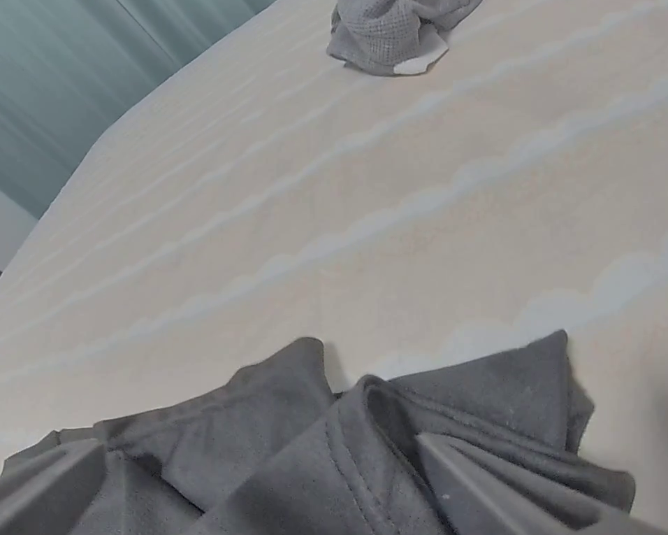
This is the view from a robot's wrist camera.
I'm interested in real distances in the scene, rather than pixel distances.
<question>Give me the direct distance from the spot at 12,159 to the spot at 208,198. Answer in a sentence.</question>
<answer>The vector from the spot at 12,159 to the spot at 208,198 has a length of 228.0 cm.</answer>
<question>How far apart, point to point, are the spot at 61,110 and the spot at 550,156? Answer in a sentence.</question>
<answer>A string stretched from the spot at 61,110 to the spot at 550,156 would measure 206.2 cm.</answer>
<question>Please estimate how far the spot at 142,468 lies from the spot at 467,424. Answer in a sentence.</question>
<answer>A straight line from the spot at 142,468 to the spot at 467,424 would be 13.4 cm long.</answer>
<question>Work out how far the spot at 550,156 is from the camera's viewpoint. Answer in a sentence.</question>
<answer>The distance between the lens and the spot at 550,156 is 15.2 cm.</answer>
